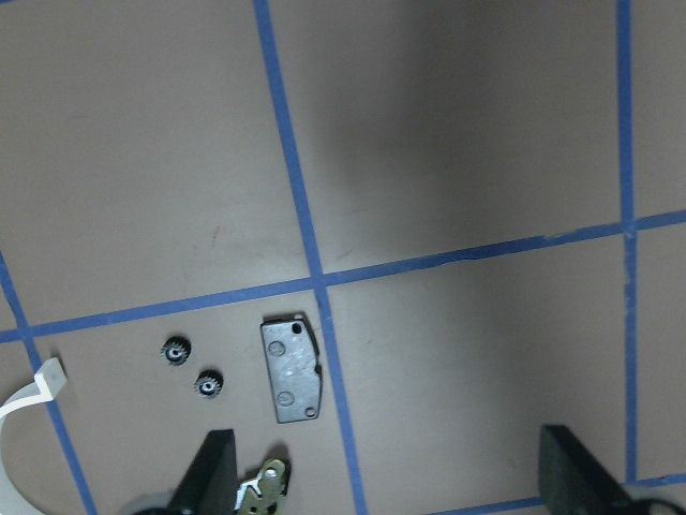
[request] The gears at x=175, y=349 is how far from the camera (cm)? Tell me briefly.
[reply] The gears at x=175, y=349 has a depth from the camera of 39.8 cm.
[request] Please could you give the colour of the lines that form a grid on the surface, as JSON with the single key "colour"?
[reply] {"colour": "blue"}
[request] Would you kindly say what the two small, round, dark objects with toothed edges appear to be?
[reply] They appear to be two small gears.
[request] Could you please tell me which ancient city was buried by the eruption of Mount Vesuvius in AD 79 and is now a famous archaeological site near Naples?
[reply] Pompeii
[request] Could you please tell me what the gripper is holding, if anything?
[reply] The gripper's jaws are open and it isn't holding anything.
